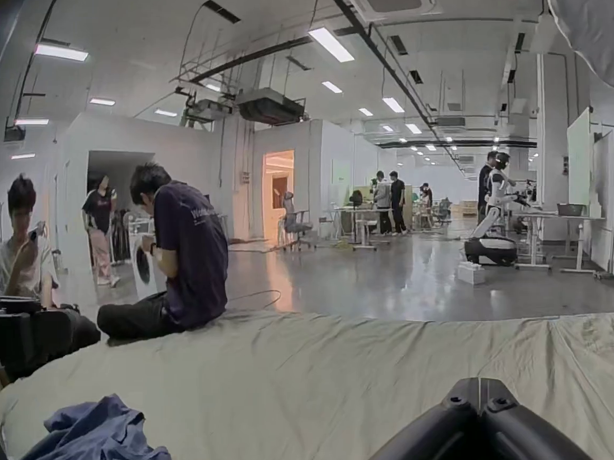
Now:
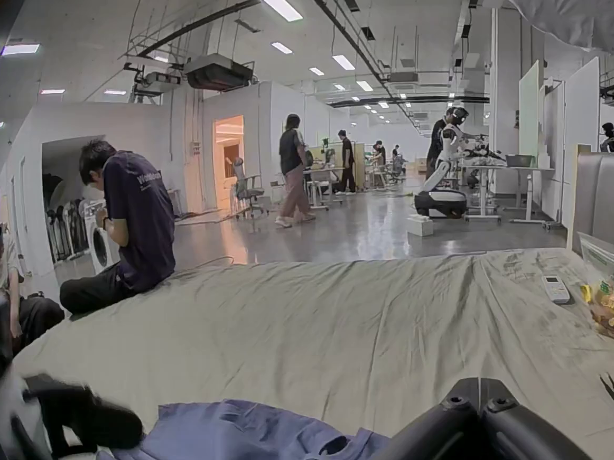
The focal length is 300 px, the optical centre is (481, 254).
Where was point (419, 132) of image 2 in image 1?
[465, 175]
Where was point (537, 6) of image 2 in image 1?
[608, 62]
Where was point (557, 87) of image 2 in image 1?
[608, 135]
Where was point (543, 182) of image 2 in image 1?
[593, 231]
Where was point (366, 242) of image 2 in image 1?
[411, 284]
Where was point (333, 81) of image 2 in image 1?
[381, 122]
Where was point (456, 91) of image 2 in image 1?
[502, 135]
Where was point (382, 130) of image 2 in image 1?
[428, 171]
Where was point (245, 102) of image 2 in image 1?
[296, 138]
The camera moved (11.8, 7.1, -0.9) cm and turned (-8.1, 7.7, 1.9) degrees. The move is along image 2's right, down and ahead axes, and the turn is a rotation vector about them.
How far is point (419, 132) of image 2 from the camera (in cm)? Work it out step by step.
Same point in image 1: (465, 175)
Lens distortion: too large to triangulate
Depth ≈ 648.9 cm
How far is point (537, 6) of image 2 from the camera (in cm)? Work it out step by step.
Same point in image 1: (608, 62)
Lens distortion: too large to triangulate
Depth ≈ 84.8 cm
